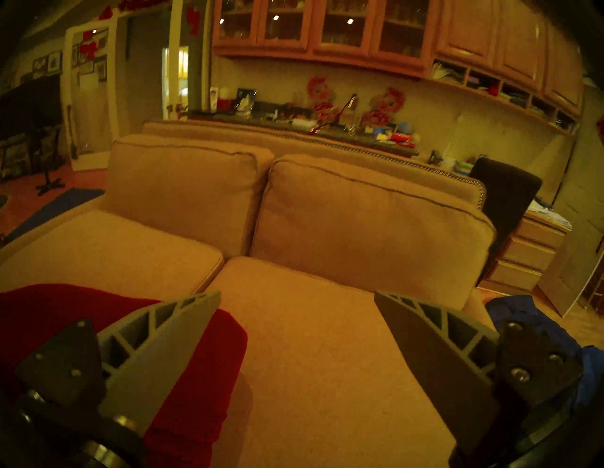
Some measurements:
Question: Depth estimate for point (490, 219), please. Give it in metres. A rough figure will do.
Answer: 1.19 m

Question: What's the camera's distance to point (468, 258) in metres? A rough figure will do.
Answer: 0.54 m

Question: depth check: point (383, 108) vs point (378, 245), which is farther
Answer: point (383, 108)

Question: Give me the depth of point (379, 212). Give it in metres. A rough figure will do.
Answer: 0.56 m

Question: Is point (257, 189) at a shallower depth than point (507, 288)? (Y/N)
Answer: Y

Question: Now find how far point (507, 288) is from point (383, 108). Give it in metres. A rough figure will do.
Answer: 1.76 m

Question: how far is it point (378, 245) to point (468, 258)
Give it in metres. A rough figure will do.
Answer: 0.24 m

